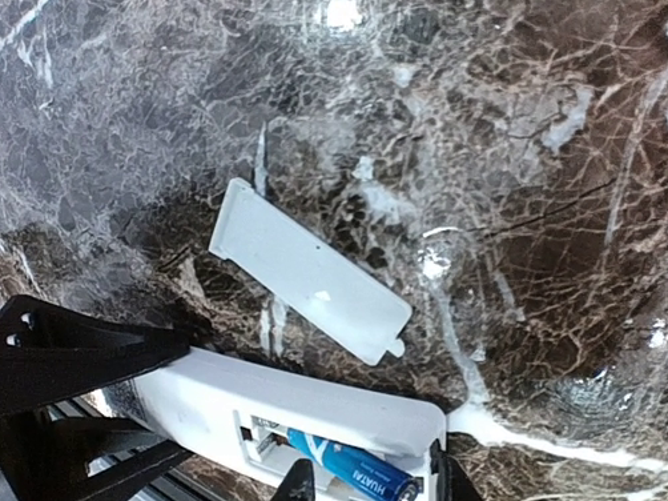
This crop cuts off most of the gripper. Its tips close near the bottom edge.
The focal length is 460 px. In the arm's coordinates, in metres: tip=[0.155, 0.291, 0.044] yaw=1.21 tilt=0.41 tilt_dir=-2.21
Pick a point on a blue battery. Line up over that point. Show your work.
Blue battery: pixel (369, 475)
Where the gripper would land: (400, 433)
Error right in the image ≈ -0.005 m
Error up in the image ≈ -0.008 m
Image right, in the arm's axes = (cos(yaw), sin(yaw)) = (cos(1.21), sin(1.21)) = (0.353, 0.936)
Image up, in the arm's axes = (-sin(yaw), cos(yaw)) = (-0.936, 0.353)
Move = error right · image right + error up · image up = -0.005 · (0.353, 0.936) + (-0.008) · (-0.936, 0.353) = (0.006, -0.008) m
Goal = tip + move = (0.155, 0.291) + (0.006, -0.008) = (0.161, 0.283) m
Length of the move = √(0.006² + (-0.008)²) = 0.010 m
Lined up to begin with (within 0.02 m)? 0.010 < 0.02, so yes
